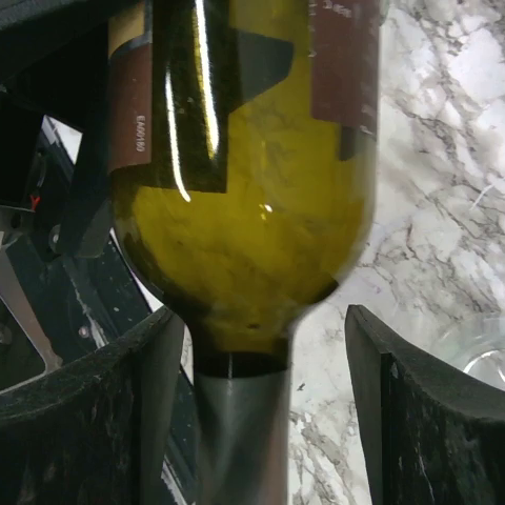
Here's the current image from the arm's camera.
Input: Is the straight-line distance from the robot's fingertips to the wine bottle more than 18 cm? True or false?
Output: false
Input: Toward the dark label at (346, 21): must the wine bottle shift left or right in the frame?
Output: right
